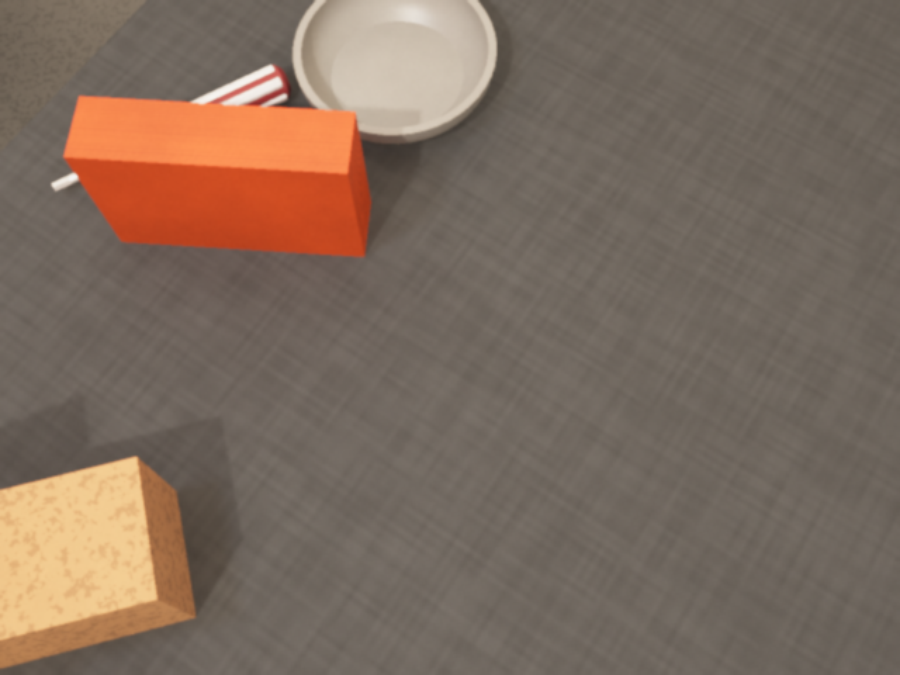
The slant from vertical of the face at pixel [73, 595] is 90 deg.
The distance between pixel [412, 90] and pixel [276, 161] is 14.6 centimetres.
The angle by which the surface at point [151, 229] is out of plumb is 0 deg.
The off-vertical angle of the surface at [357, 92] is 90 deg.
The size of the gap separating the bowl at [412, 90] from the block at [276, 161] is 2.7 centimetres.
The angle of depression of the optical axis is 68 deg.
